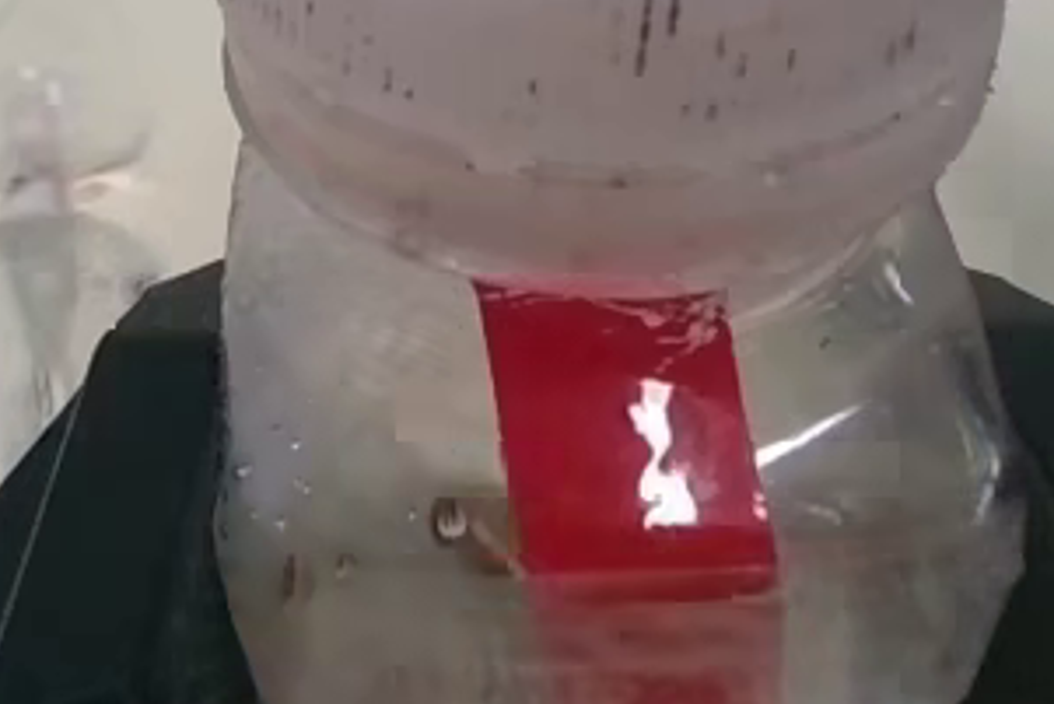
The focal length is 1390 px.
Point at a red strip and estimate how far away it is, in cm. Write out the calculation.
Pixel: (642, 527)
Opposite edges: (541, 649), (778, 621)
Size in pixels = sqrt((778 - 541)^2 + (649 - 621)^2) = 239 px
Real size: about 1.0 cm
Distance = focal length * real size / size in pixels = 1390 * 1.0 / 239 = 5.8 cm
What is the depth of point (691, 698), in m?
0.063
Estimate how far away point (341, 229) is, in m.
0.065
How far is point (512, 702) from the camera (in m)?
0.063
